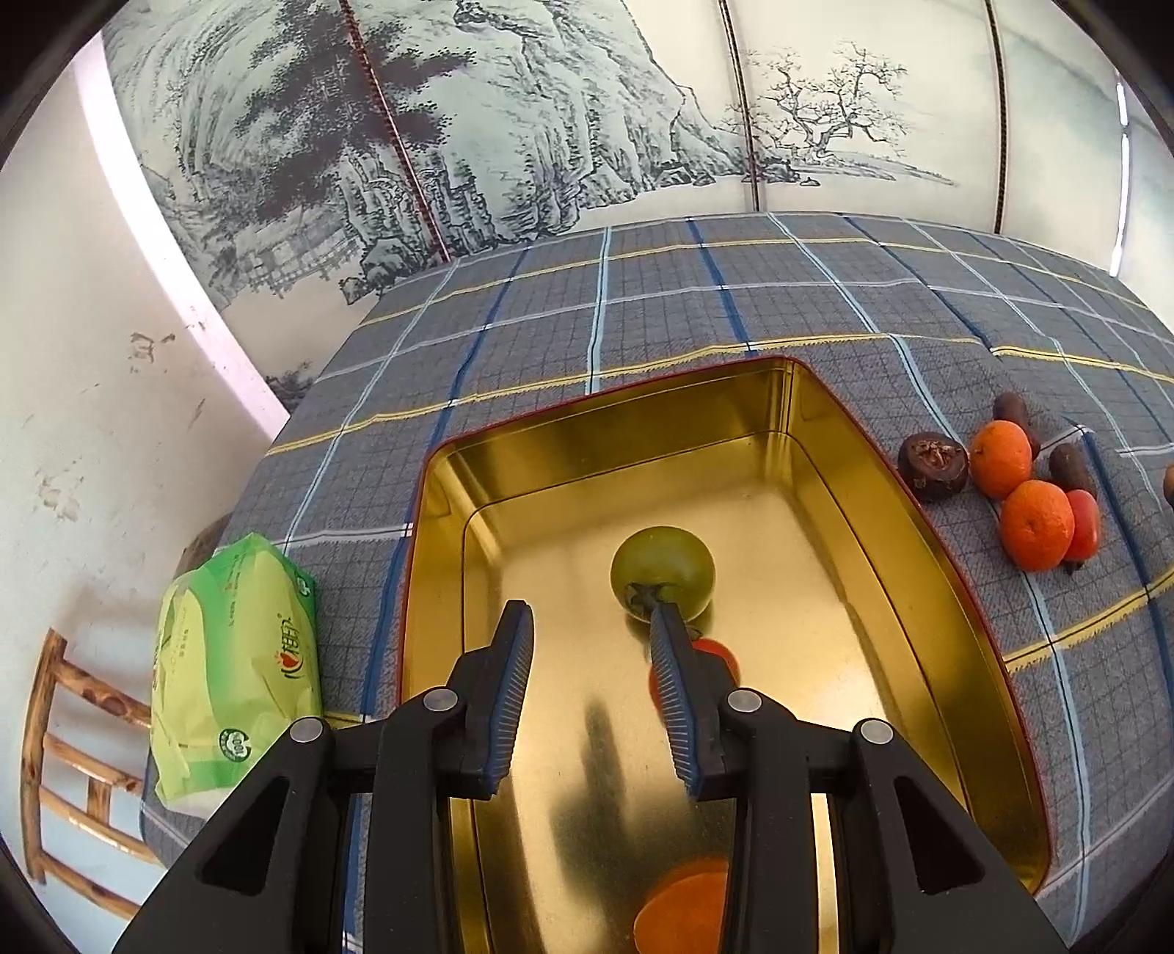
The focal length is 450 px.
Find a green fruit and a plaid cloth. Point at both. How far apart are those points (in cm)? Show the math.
Green fruit: at (662, 564), depth ≈ 15.1 cm
Plaid cloth: at (915, 319), depth ≈ 26.4 cm
Offset in the image plane ≈ 28.2 cm
Depth offset = 26.4 − 15.1 = 11.3 cm
Total distance = √(offset in the image plane² + depth offset²) = √(28.2² + 11.3²) = 30.4 cm
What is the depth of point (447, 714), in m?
0.073
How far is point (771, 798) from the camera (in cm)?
5.0
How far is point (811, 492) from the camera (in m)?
0.192
